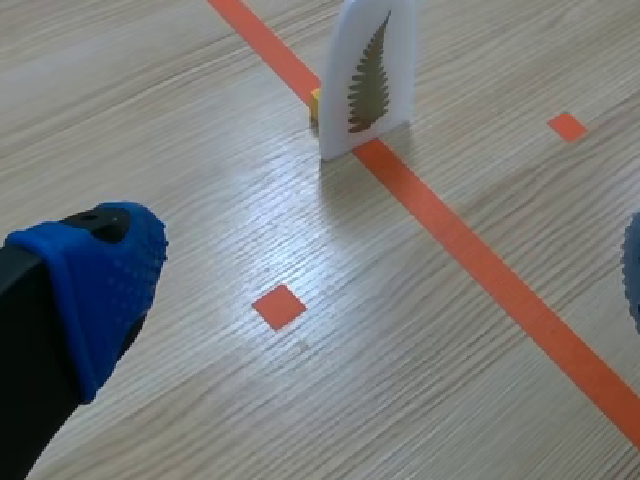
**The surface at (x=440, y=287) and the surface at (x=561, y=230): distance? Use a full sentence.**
The distance separating the surface at (x=440, y=287) and the surface at (x=561, y=230) is roughly 3.1 in.

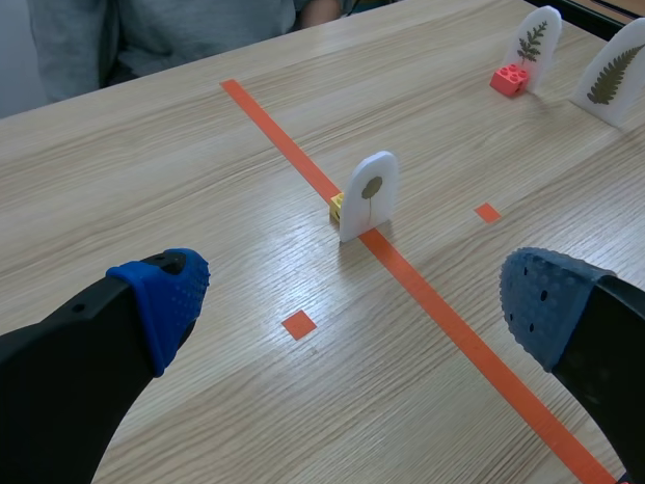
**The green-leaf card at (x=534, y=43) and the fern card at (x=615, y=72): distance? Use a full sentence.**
The distance separating the green-leaf card at (x=534, y=43) and the fern card at (x=615, y=72) is roughly 3.5 in.

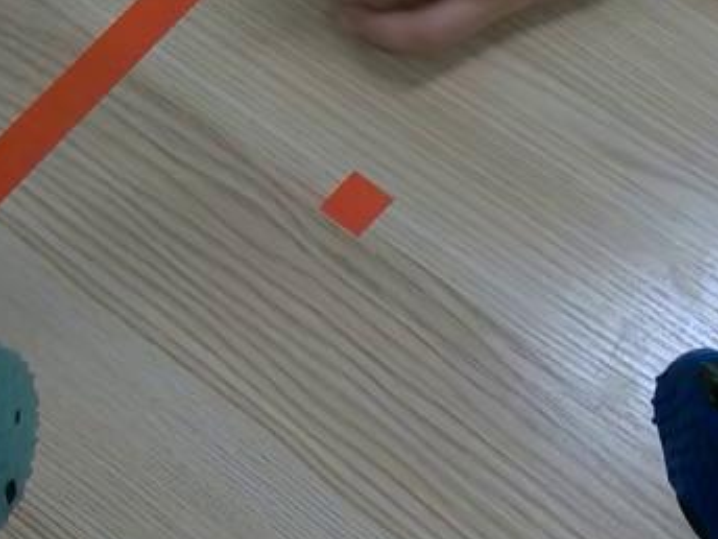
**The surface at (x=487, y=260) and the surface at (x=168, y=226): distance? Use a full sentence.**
The distance separating the surface at (x=487, y=260) and the surface at (x=168, y=226) is roughly 4.5 in.

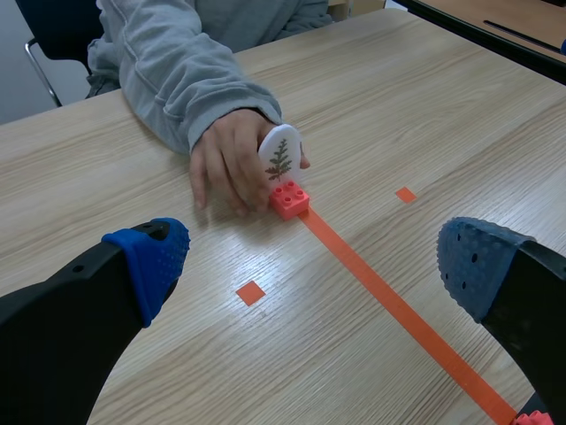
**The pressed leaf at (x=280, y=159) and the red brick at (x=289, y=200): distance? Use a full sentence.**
The distance separating the pressed leaf at (x=280, y=159) and the red brick at (x=289, y=200) is roughly 1.7 in.

